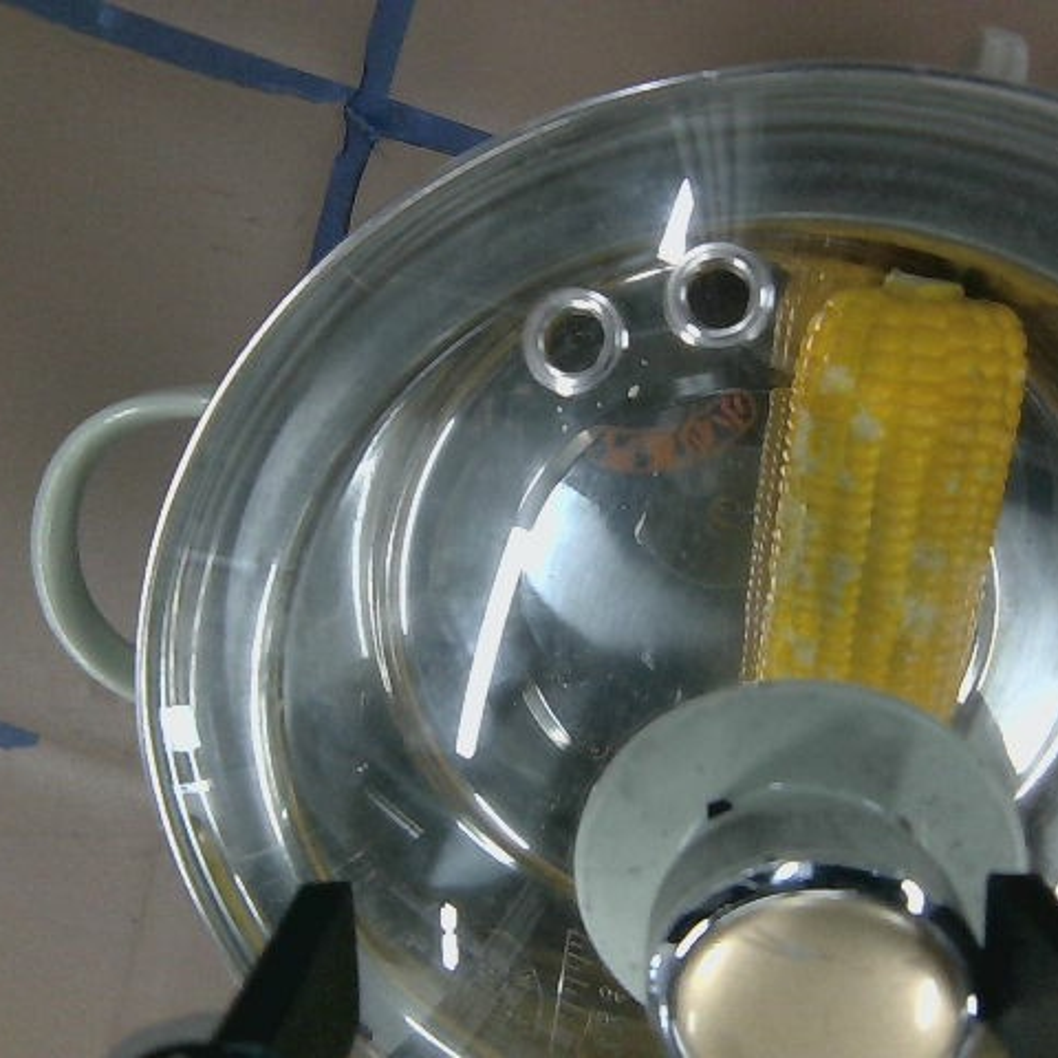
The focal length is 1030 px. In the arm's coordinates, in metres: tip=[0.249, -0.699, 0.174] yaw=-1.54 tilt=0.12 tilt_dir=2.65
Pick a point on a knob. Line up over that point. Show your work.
Knob: pixel (801, 882)
Going straight down, the gripper lands at: (659, 898)
Gap right in the picture ≈ 0.019 m
Gap up in the picture ≈ 0.014 m
Picture right, in the arm's axes = (cos(yaw), sin(yaw)) = (cos(-1.54), sin(-1.54)) = (0.031, -1.000)
Picture up, in the arm's axes = (-sin(yaw), cos(yaw)) = (1.000, 0.031)
Move = gap right · picture right + gap up · picture up = 0.019 · (0.031, -1.000) + 0.014 · (1.000, 0.031) = (0.015, -0.019) m
Target = tip + move = (0.249, -0.699) + (0.015, -0.019) = (0.264, -0.718) m
Length of the move = √(0.015² + (-0.019)²) = 0.024 m
Lined up before moving (within 0.02 m)? 0.024 ≥ 0.02, so no
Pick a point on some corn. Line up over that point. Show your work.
Corn: pixel (887, 505)
Going straight down, the gripper lands at: (659, 898)
Gap right in the picture ≈ 0.049 m
Gap up in the picture ≈ 0.047 m
Picture right, in the arm's axes = (cos(yaw), sin(yaw)) = (cos(-1.54), sin(-1.54)) = (0.031, -1.000)
Picture up, in the arm's axes = (-sin(yaw), cos(yaw)) = (1.000, 0.031)
Move = gap right · picture right + gap up · picture up = 0.049 · (0.031, -1.000) + 0.047 · (1.000, 0.031) = (0.049, -0.048) m
Target = tip + move = (0.249, -0.699) + (0.049, -0.048) = (0.298, -0.747) m
Length of the move = √(0.049² + (-0.048)²) = 0.069 m
Lined up before moving (within 0.02 m)? 0.069 ≥ 0.02, so no
